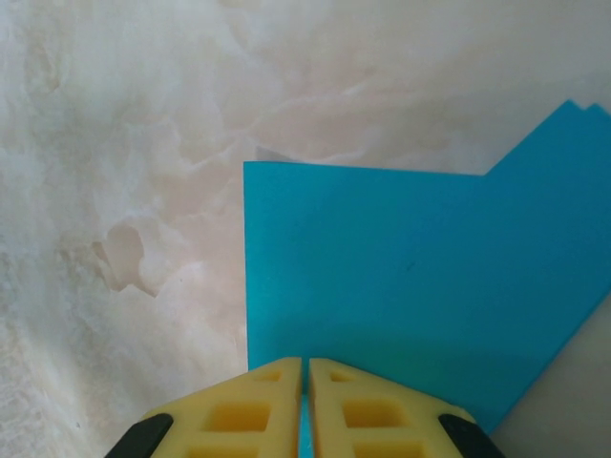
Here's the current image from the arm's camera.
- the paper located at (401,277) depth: 7.5 centimeters.
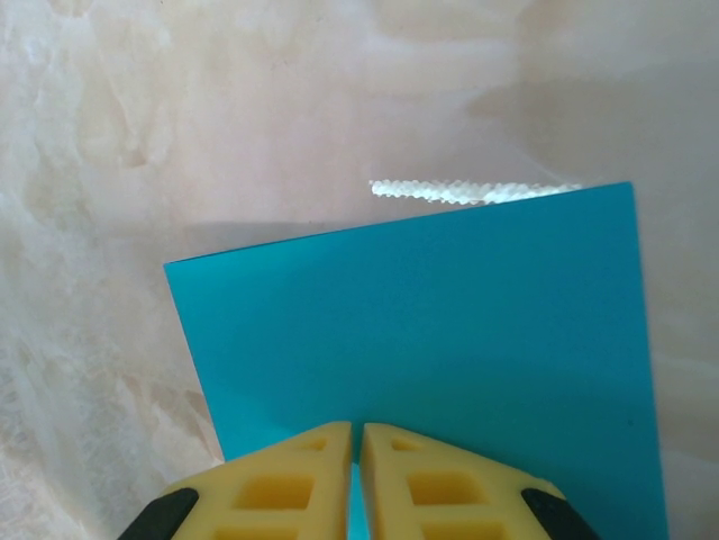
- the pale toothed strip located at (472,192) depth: 6.9 centimeters.
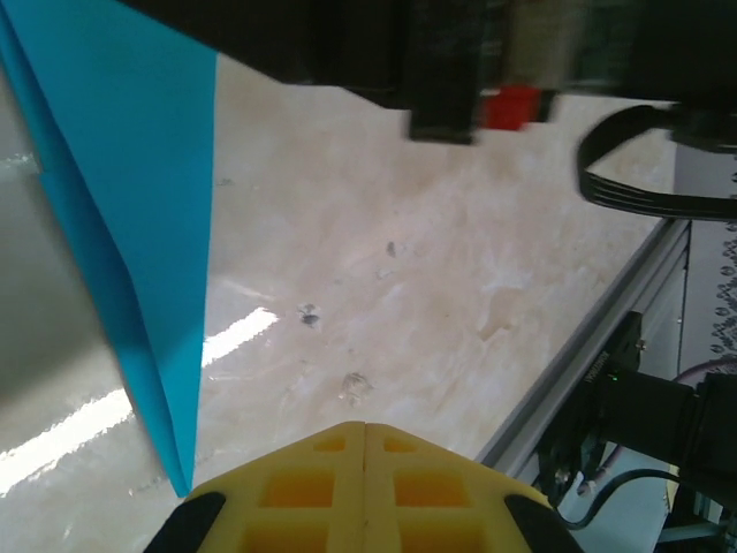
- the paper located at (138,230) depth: 11.2 centimeters.
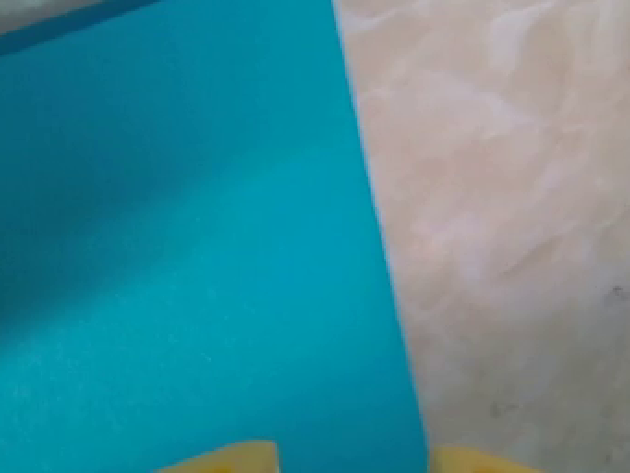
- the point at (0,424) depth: 12.1 centimeters.
